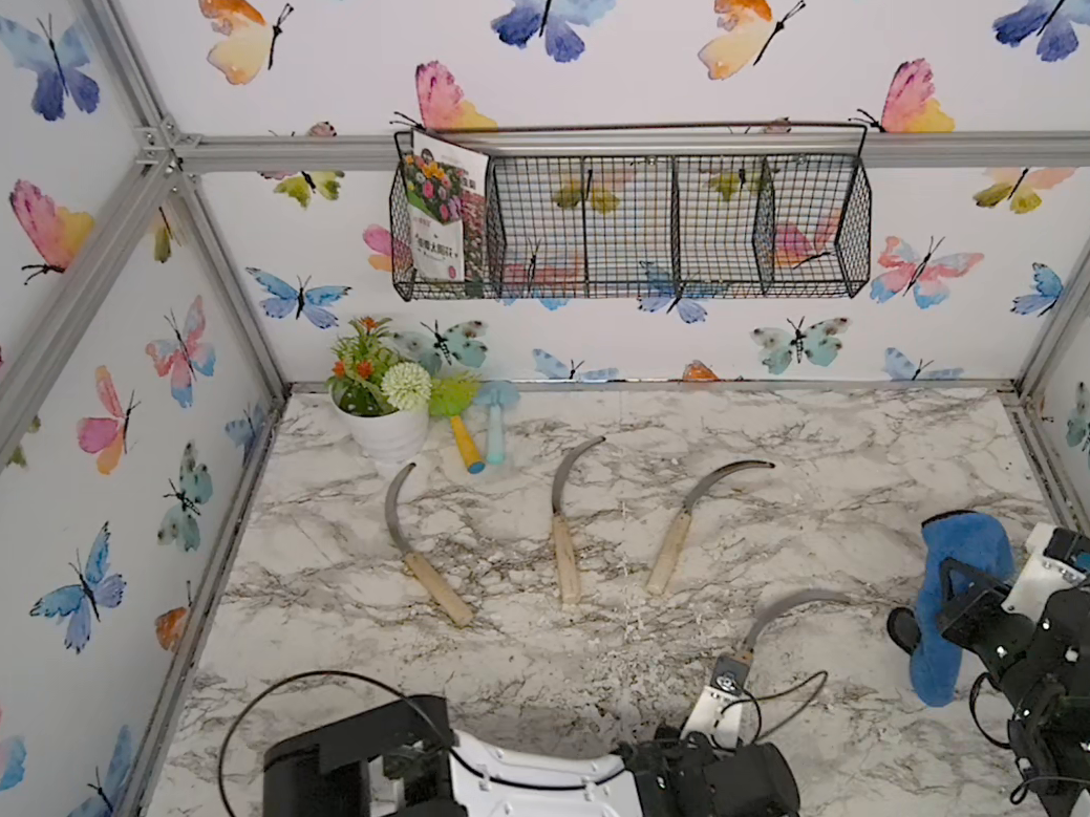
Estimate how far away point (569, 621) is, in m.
0.975
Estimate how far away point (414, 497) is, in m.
1.100
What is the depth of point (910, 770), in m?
0.866
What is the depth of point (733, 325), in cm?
120.0
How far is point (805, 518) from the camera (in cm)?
107.8
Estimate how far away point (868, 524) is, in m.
1.075
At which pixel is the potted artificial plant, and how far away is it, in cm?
(381, 396), 102.9 cm
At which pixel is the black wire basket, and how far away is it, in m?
(645, 208), 0.987 m
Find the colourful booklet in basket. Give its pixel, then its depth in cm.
(441, 171), 88.6 cm
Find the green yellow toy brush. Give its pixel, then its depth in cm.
(450, 399), 119.8 cm
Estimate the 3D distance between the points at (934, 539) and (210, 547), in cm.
93.5
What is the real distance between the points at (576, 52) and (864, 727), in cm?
82.8
